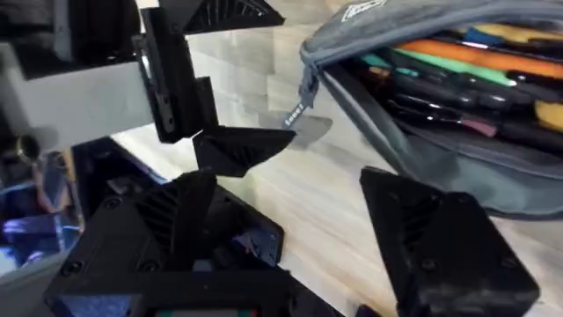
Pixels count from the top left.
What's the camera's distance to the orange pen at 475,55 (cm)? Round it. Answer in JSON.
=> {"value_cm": 21}
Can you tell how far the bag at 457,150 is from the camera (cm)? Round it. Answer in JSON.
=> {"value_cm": 22}
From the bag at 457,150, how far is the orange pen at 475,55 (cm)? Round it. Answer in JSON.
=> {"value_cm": 6}
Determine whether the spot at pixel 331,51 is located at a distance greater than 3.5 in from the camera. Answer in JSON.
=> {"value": true}
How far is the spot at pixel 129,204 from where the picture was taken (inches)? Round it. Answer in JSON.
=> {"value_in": 6}
